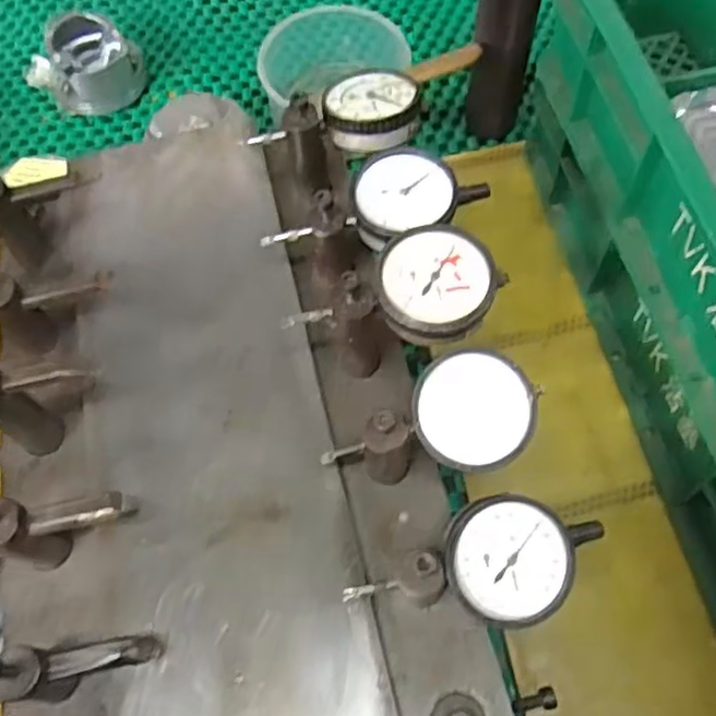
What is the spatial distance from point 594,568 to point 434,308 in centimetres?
25.2

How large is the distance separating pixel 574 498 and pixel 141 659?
316 mm

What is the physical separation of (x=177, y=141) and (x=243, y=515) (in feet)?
0.842

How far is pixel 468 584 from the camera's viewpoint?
0.316 m

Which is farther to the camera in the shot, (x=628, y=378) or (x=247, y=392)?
(x=628, y=378)

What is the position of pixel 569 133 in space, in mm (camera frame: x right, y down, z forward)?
(151, -160, 515)

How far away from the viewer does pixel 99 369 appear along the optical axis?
0.399 meters

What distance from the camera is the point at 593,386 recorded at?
0.550 m

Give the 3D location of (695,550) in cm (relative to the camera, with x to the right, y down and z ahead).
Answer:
(22.1, 12.6, 47.8)

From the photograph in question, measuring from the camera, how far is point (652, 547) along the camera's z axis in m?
0.495

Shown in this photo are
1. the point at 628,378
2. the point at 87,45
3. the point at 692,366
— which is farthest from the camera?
the point at 87,45

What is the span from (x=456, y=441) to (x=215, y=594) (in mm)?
134

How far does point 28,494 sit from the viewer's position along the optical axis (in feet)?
1.261

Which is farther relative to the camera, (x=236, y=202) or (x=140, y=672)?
(x=236, y=202)

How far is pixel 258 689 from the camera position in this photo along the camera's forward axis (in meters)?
0.324

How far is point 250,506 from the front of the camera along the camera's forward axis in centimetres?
35.9

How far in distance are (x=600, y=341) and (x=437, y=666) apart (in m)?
0.314

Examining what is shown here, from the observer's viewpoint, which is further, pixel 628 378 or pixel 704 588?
pixel 628 378

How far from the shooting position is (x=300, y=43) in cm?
73.3

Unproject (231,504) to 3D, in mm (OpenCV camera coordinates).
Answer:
(-62, 72, 359)

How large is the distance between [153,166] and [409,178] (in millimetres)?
178

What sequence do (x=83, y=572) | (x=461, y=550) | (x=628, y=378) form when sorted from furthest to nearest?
1. (x=628, y=378)
2. (x=83, y=572)
3. (x=461, y=550)

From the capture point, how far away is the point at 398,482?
0.369 meters
